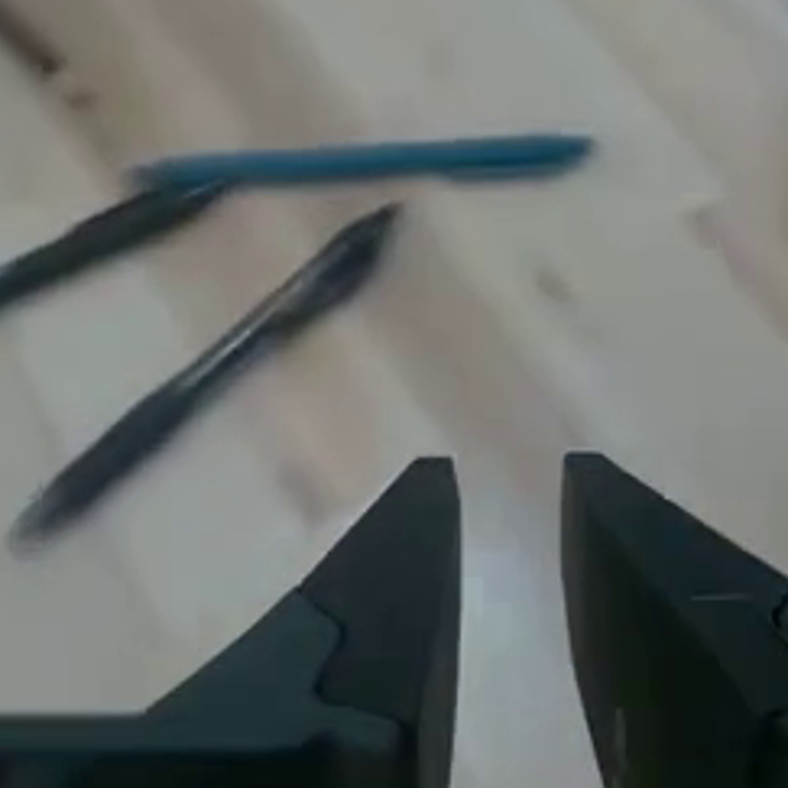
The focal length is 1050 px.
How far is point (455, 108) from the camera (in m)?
0.349
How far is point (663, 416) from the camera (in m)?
0.303
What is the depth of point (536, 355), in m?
0.308
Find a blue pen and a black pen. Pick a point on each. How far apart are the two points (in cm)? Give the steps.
Blue pen: pixel (510, 157), depth ≈ 33.5 cm
Black pen: pixel (335, 270), depth ≈ 30.9 cm
Offset across the image ≈ 6.5 cm
Depth offset = 33.5 - 30.9 = 2.6 cm
Straight-line distance = sqrt(offset across the image^2 + depth offset^2) = sqrt(6.5^2 + 2.6^2) = 7.0 cm
